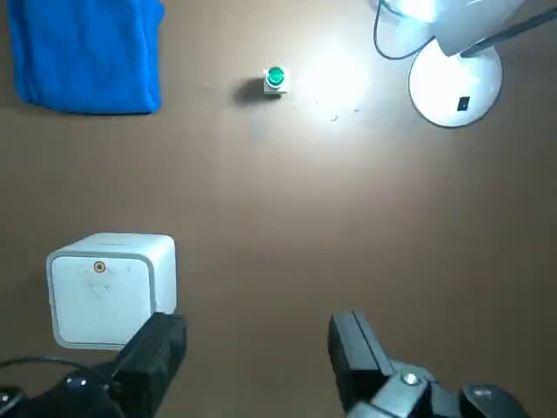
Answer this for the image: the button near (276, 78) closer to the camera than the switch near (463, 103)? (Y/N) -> Y
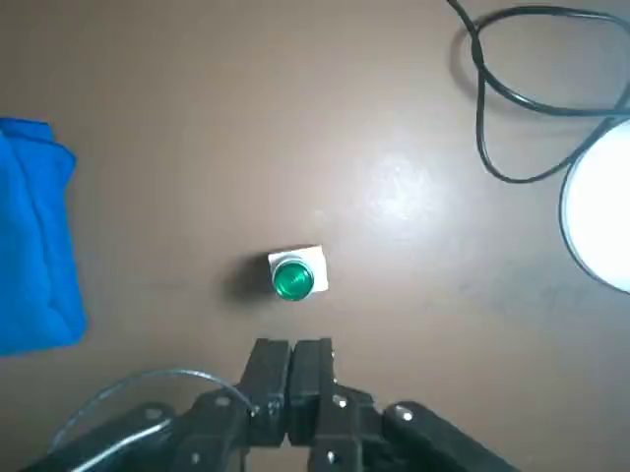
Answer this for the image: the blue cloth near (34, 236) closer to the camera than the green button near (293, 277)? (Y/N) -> N
